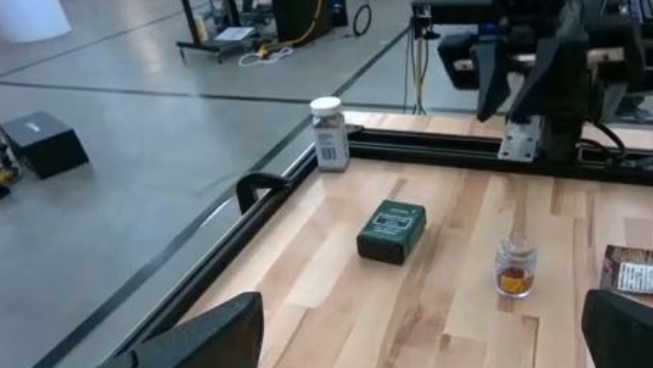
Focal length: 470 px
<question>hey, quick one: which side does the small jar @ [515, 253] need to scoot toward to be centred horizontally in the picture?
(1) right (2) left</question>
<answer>2</answer>
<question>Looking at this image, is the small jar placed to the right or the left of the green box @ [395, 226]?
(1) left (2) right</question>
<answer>2</answer>
